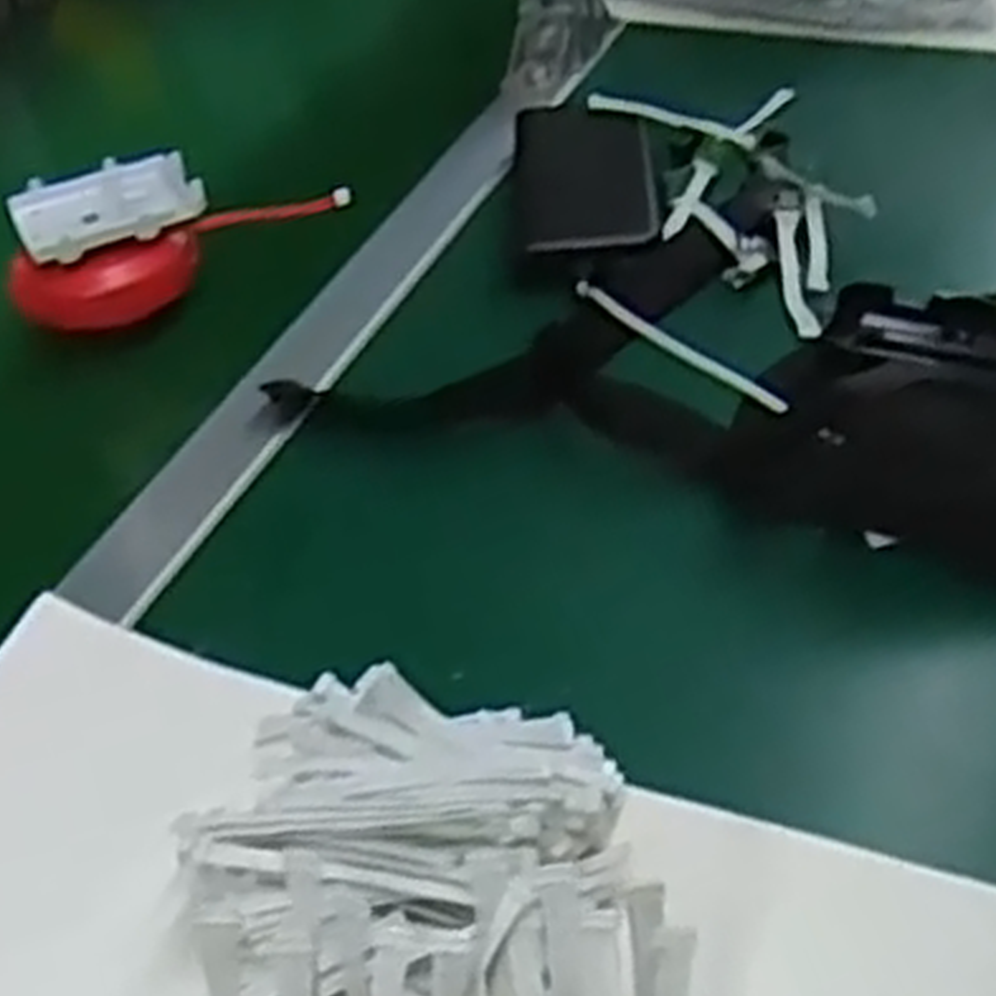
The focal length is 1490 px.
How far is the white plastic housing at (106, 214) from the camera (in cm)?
73.8
